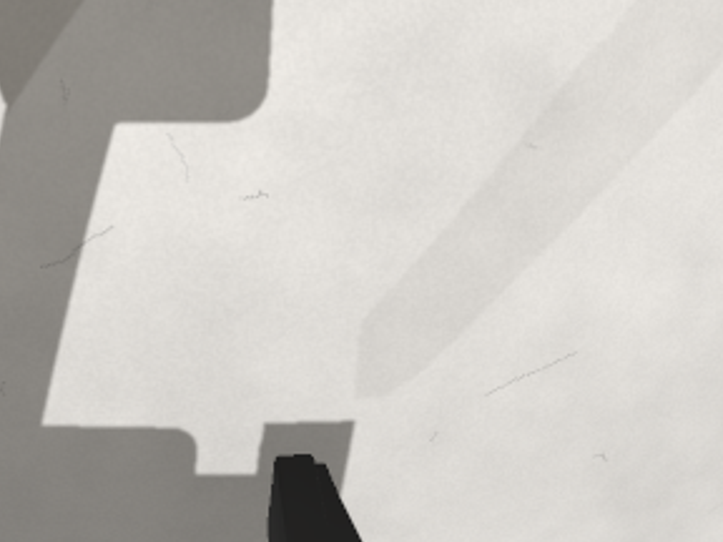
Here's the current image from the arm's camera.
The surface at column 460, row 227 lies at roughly 13.0 centimeters from the camera.
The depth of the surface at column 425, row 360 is 14.2 centimeters.
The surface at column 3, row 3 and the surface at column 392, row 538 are 12.9 centimeters apart.
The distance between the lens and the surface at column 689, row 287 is 14.9 centimeters.
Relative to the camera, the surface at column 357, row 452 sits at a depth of 15.0 centimeters.
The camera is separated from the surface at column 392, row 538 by 16.5 centimeters.
